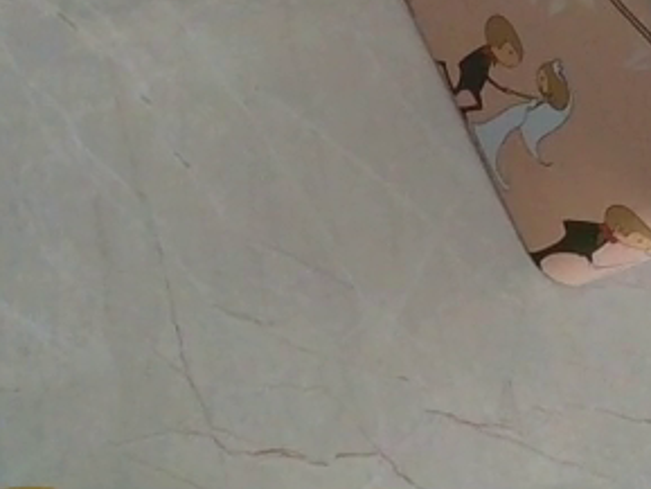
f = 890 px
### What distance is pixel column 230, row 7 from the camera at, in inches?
It's 8.2 inches away.

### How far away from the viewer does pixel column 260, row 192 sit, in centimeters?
That's 19.7 centimeters.

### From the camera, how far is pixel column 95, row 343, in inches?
Its depth is about 6.9 inches.

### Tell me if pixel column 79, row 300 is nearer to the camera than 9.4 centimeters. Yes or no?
no

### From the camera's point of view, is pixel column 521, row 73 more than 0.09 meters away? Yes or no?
yes

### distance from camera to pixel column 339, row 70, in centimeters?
It's 21.4 centimeters away.

